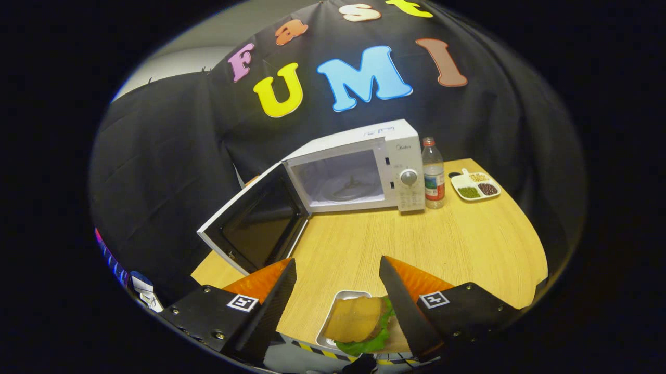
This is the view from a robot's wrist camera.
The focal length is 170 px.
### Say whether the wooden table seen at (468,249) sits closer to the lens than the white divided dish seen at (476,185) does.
yes

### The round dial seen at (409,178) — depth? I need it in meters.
0.382 meters

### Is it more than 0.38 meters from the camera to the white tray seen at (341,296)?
no

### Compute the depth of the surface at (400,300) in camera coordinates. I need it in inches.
3.2 inches

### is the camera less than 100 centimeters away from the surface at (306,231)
yes

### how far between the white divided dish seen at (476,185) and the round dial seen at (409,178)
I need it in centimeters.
27.7 centimeters

